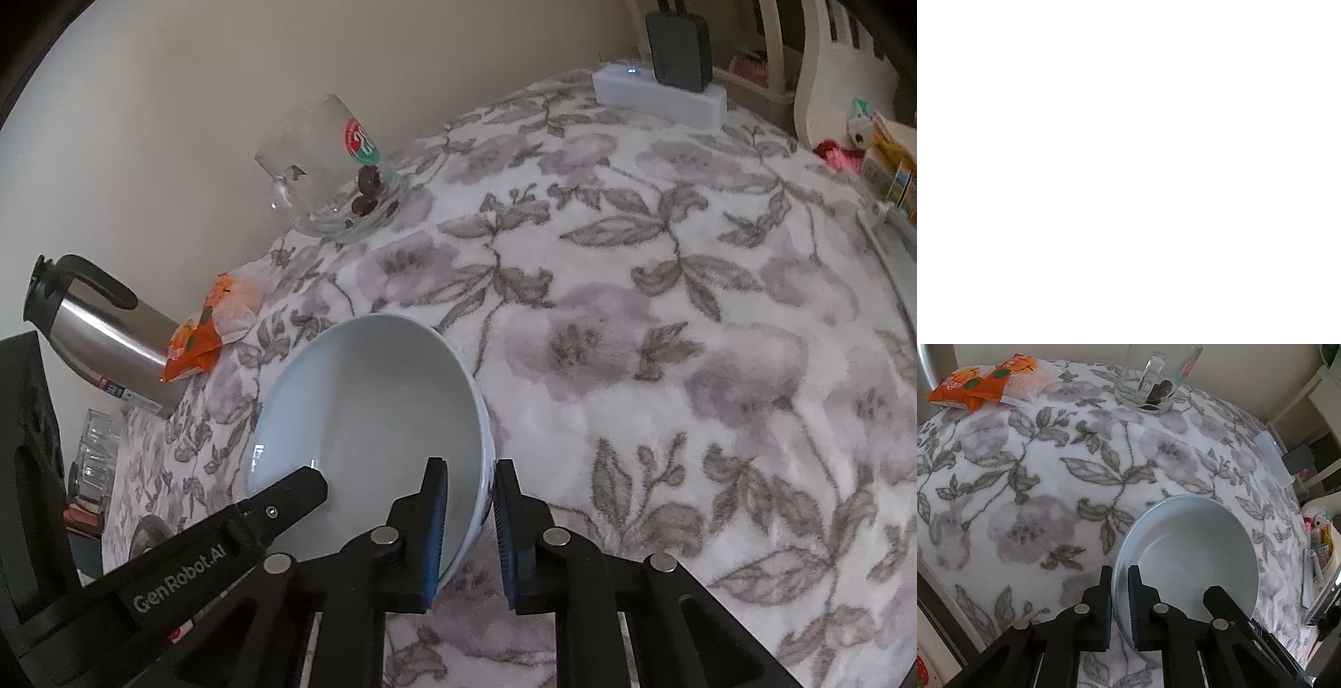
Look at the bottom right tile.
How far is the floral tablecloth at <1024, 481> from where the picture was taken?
0.152 metres
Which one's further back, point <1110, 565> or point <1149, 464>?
point <1149, 464>
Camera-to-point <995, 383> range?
0.140 metres
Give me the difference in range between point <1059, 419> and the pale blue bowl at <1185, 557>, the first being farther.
0.033 metres
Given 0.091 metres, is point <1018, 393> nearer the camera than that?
no
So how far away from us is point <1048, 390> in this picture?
0.197 metres
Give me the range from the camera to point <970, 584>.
0.109 metres
